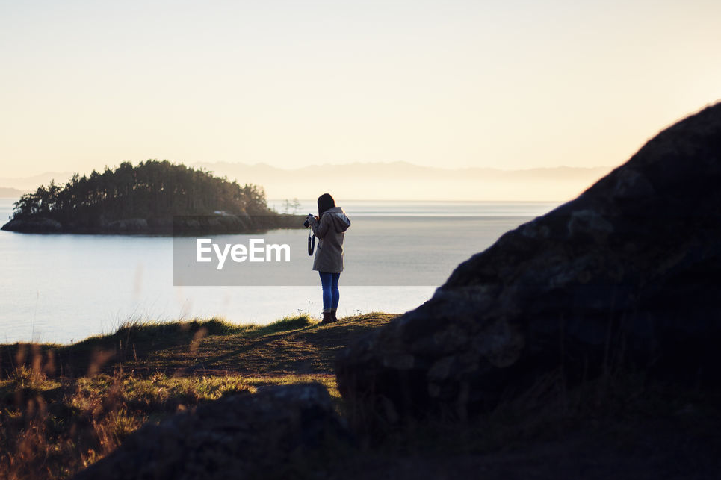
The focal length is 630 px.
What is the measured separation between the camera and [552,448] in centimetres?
354

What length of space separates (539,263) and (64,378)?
753cm

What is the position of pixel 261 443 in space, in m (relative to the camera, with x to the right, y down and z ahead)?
(-0.57, 1.16, 3.54)

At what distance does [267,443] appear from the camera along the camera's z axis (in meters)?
3.54

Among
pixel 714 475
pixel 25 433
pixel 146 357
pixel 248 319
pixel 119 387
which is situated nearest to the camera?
pixel 714 475

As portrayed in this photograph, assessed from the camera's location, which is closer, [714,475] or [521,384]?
[714,475]

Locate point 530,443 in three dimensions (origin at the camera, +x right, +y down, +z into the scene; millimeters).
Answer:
(972, 1168, 3656)

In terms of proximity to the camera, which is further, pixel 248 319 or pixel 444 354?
pixel 248 319

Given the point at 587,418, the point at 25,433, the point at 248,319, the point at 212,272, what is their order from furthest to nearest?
the point at 212,272 → the point at 248,319 → the point at 25,433 → the point at 587,418

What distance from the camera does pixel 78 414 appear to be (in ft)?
22.4

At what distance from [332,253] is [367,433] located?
9.12 meters

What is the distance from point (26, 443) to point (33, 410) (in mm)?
1668

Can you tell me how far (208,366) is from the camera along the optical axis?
10.4m

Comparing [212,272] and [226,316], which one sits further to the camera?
[212,272]

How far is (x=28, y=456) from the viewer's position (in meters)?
5.31

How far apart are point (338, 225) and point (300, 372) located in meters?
4.26

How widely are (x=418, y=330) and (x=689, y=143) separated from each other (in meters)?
2.19

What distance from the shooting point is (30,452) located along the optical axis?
529cm

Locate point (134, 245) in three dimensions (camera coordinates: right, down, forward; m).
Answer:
(-25.38, 0.61, 68.88)

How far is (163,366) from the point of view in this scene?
10.5 meters

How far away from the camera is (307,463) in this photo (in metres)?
3.49

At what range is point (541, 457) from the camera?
11.2 feet

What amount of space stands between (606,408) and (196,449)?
2.44 meters
